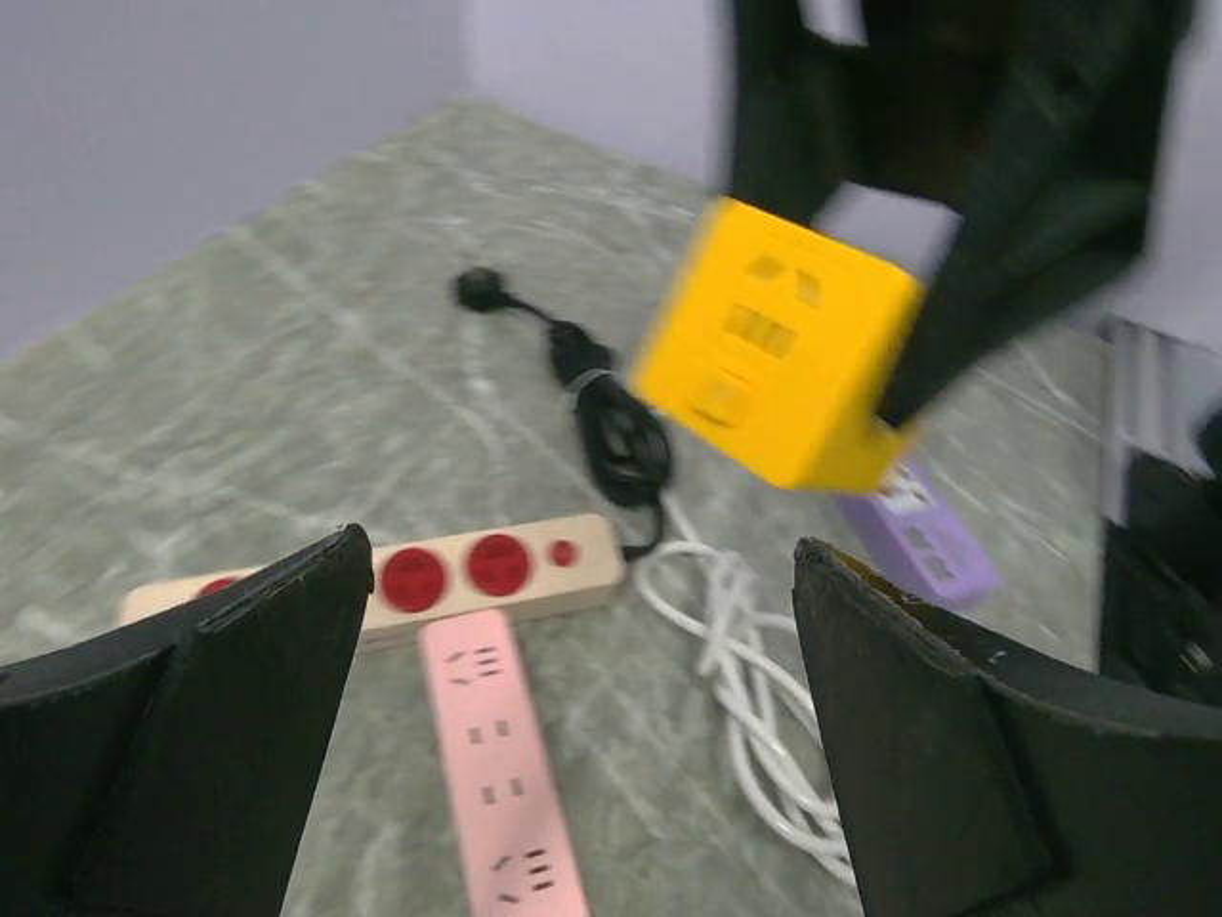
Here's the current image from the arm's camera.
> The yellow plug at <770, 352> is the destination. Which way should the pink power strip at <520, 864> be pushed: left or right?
Right.
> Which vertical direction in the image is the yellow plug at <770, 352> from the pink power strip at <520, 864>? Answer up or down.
Up.
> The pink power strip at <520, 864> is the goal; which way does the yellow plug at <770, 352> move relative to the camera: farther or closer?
Farther.
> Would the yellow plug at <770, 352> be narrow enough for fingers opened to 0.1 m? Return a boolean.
True
